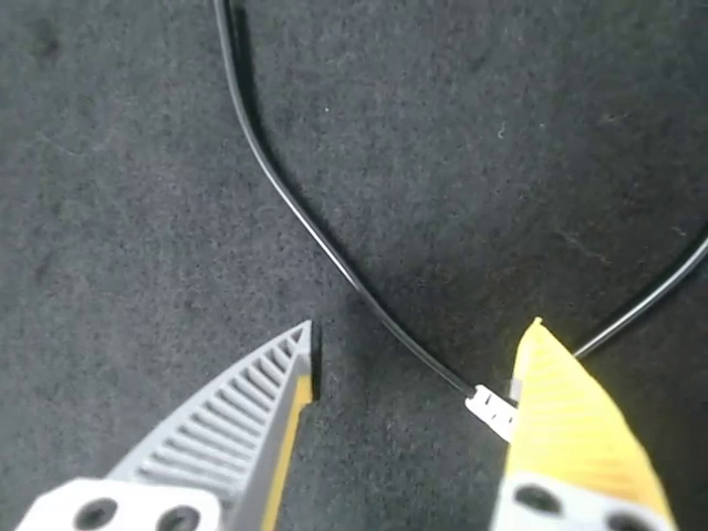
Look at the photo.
### How far off is the white connector at pixel x=492, y=408 from whoever took this picture in cm? Format: JSON
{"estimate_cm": 13.7}

### How far off is the spot at pixel x=113, y=487 from whoever took this picture in cm? Format: JSON
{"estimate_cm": 7.3}

### How far off is the spot at pixel x=414, y=495 from whoever took this picture in cm? Format: JSON
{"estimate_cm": 14.3}

### How far off is the spot at pixel x=427, y=165 from whoever took this picture in cm? Format: JSON
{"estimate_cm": 13.5}

### How far off is the spot at pixel x=637, y=43 from whoever took this picture in cm? Format: JSON
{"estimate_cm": 12.7}

### How far off is the spot at pixel x=361, y=187 from whoever took this picture in cm? Format: JSON
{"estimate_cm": 13.7}

### Range to the spot at pixel x=467, y=306 in cm? Format: JSON
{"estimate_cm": 13.7}

### What's the camera's distance to the spot at pixel x=584, y=52 in cm? Format: JSON
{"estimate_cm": 12.8}

